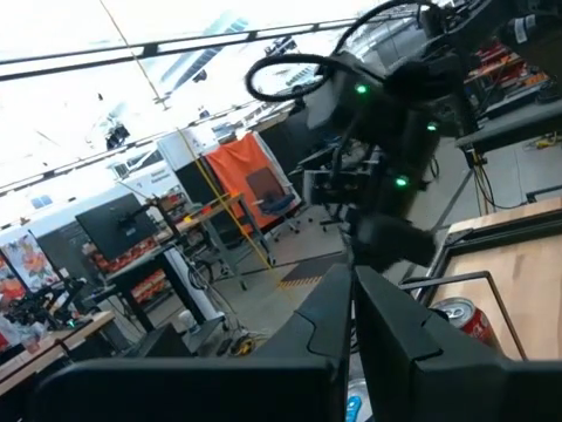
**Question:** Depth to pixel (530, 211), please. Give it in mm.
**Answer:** 771 mm

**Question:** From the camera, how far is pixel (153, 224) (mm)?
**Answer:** 3540 mm

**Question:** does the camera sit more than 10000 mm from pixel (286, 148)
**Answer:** no

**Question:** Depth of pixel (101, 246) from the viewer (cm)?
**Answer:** 302.0 cm

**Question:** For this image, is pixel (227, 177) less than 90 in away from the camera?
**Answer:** no

